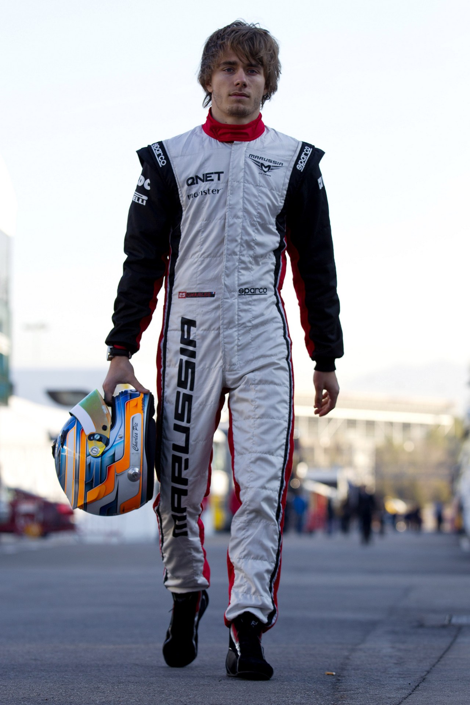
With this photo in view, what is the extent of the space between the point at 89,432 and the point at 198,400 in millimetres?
386

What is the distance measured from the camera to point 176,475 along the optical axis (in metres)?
4.11

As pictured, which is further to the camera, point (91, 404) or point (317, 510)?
point (317, 510)

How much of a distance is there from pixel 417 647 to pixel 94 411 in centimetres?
207

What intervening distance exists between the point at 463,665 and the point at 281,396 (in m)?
1.32

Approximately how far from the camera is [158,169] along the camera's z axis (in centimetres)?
424

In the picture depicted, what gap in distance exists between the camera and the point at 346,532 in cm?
4897

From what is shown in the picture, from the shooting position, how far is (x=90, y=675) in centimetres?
407

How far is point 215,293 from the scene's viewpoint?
13.3 feet

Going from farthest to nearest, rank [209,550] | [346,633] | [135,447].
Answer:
[209,550] > [346,633] > [135,447]

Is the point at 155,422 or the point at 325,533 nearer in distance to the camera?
the point at 155,422

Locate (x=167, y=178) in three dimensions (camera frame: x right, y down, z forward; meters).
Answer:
(-0.24, -0.61, 4.22)

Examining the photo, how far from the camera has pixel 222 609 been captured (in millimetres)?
7555

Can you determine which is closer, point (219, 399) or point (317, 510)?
point (219, 399)

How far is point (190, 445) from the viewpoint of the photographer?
4070 mm

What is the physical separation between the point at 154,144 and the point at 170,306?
61 centimetres

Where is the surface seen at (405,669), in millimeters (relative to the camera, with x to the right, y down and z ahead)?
(617, 1152, 4336)

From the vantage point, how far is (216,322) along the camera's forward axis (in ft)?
13.3

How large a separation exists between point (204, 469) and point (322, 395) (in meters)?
0.52

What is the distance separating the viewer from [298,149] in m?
4.25

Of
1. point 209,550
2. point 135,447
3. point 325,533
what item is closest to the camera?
point 135,447

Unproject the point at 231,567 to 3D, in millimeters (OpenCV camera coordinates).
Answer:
(-13, 734, 4086)

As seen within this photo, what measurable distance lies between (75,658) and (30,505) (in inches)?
949
